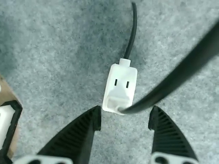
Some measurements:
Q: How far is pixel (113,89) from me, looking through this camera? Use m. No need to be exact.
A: around 0.15 m
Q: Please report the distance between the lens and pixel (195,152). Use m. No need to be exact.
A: around 0.17 m
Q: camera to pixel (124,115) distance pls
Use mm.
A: around 170 mm
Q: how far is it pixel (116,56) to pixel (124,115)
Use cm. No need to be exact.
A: around 7 cm
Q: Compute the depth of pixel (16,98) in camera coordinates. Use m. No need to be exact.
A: around 0.17 m
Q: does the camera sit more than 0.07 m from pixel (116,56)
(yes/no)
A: yes
